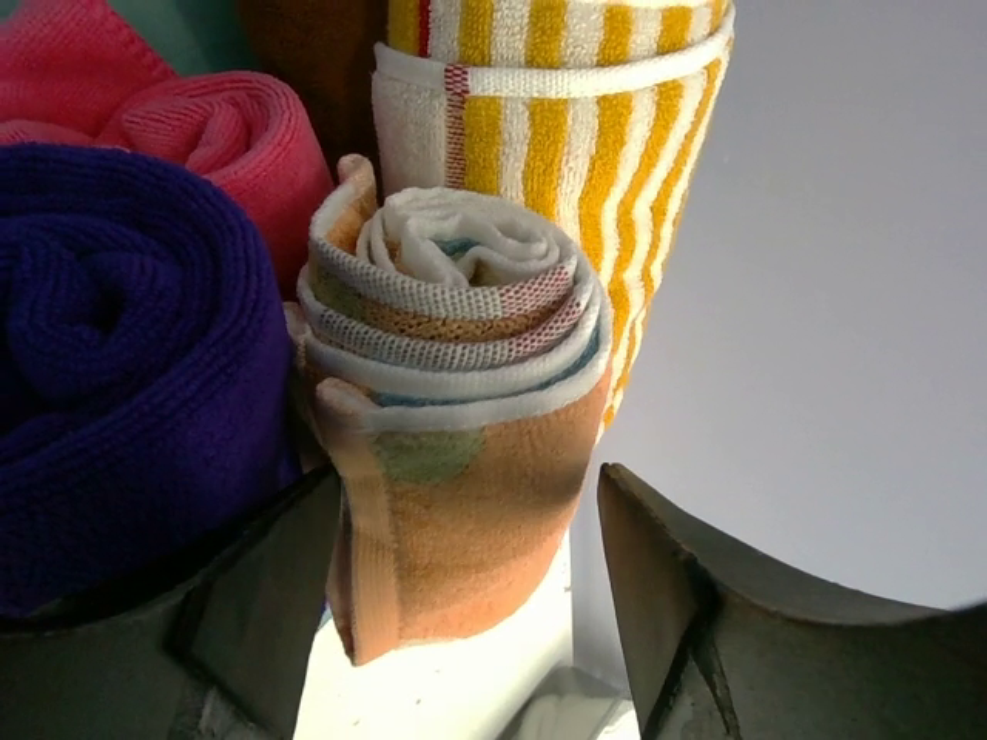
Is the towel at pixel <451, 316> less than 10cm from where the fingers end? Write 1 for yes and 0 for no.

1

